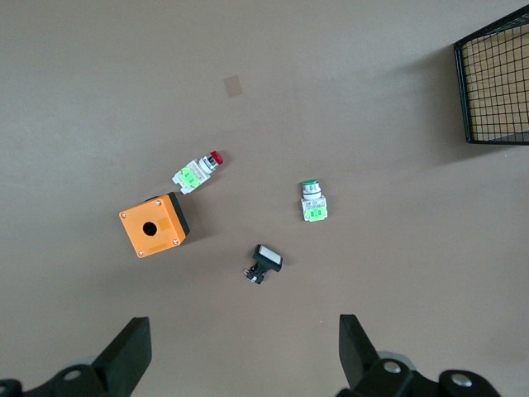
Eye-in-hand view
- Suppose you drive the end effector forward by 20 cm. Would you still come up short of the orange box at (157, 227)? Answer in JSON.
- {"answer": true}
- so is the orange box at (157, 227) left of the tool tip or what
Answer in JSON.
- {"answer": true}
